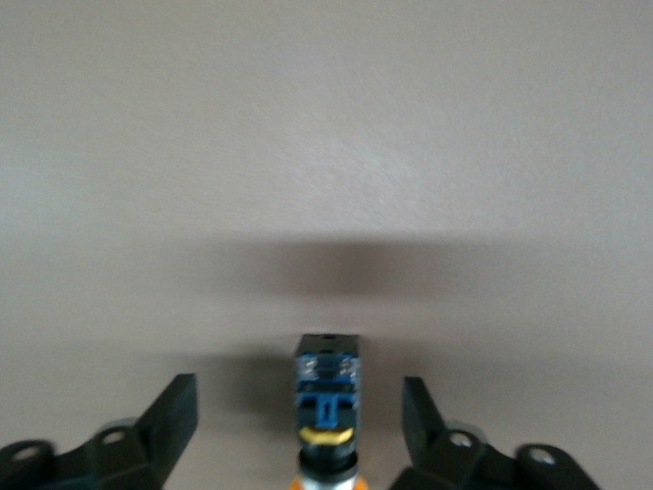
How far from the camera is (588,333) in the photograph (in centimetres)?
19.6

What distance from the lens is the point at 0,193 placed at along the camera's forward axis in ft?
0.706

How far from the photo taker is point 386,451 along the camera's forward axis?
209 millimetres

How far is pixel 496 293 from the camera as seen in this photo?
19.8cm

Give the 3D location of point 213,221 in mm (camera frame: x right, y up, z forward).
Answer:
(-60, 13, 207)

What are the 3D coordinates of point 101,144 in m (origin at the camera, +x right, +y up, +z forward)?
(-0.121, 0.054, 0.209)

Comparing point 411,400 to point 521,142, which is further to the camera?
point 521,142

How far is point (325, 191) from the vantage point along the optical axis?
0.201 m

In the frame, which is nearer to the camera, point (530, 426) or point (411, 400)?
point (411, 400)

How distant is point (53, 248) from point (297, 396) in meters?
0.158

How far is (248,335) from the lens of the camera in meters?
0.210

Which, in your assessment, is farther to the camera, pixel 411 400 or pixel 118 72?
pixel 118 72

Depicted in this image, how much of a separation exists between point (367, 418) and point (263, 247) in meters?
0.105

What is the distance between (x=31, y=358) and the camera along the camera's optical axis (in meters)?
0.222

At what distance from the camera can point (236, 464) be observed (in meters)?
0.216

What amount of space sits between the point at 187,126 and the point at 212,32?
0.049 m

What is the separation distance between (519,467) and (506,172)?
13.8cm
